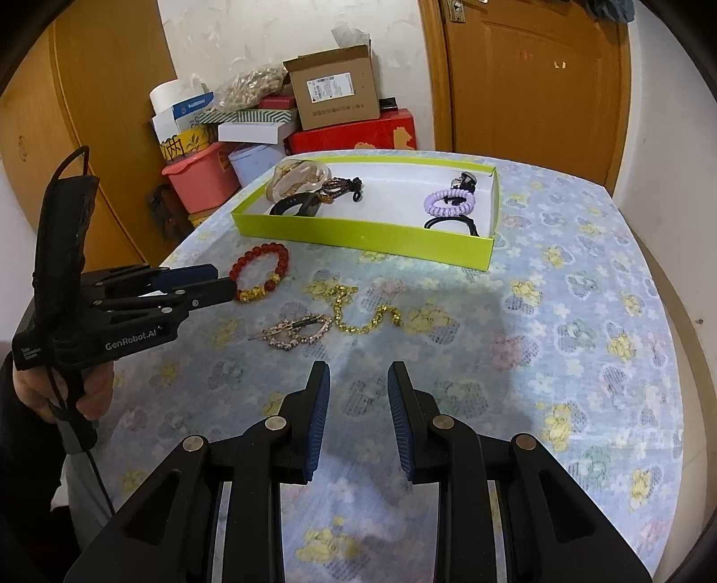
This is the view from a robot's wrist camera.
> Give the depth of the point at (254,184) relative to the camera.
0.423 m
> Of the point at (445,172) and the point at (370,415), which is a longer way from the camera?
the point at (445,172)
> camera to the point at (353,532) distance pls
0.105 m
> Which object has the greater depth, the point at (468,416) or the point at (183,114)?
the point at (183,114)
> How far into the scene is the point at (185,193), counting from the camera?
0.764 m
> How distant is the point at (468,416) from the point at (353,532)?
0.091 m
